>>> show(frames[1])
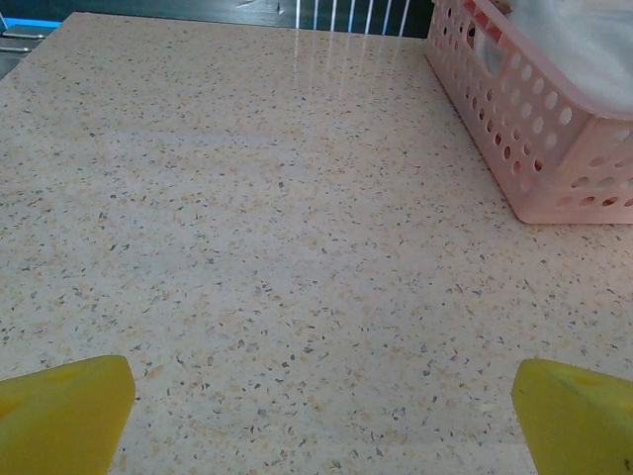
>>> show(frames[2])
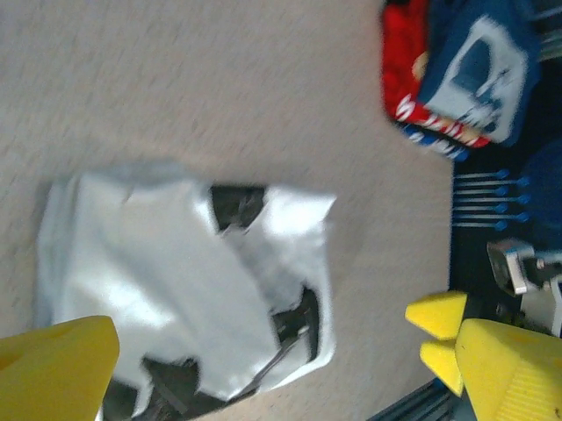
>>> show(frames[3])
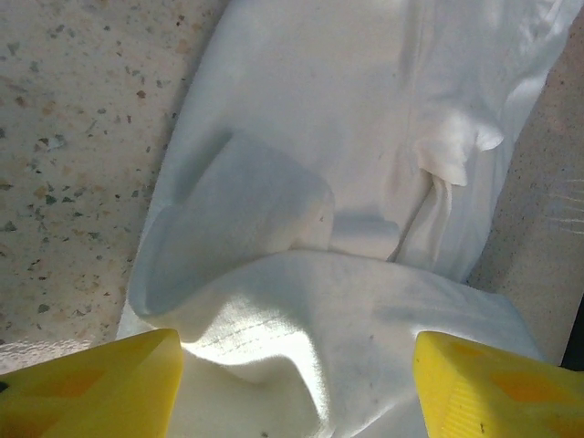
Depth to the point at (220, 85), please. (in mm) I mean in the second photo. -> Around 323 mm.
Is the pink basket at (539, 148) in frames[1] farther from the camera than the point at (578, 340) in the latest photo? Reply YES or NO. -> NO.
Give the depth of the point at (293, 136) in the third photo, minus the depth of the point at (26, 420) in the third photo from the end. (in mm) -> 82 mm.
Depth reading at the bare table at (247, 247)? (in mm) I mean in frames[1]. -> Around 207 mm.
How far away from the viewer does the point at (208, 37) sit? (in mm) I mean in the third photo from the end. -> Around 368 mm.
